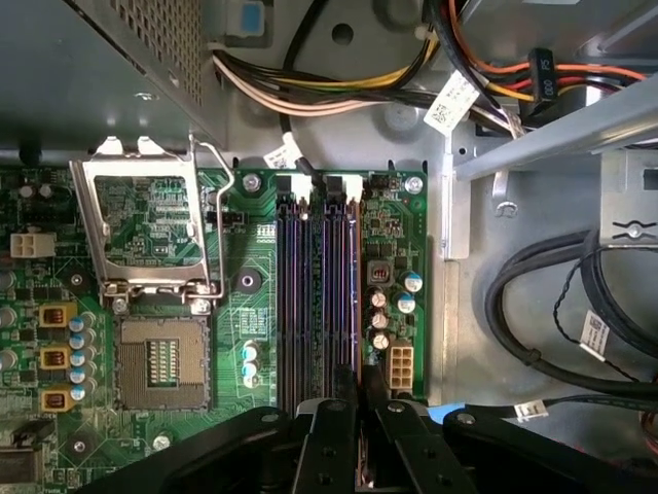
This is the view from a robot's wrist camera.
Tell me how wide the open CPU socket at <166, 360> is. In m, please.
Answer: Roughly 0.04 metres.
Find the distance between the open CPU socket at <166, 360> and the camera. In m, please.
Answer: 0.18 metres from the camera.
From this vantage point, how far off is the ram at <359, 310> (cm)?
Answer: Looks like 17 centimetres.
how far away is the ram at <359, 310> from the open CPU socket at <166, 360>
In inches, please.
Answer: Close to 3 inches.
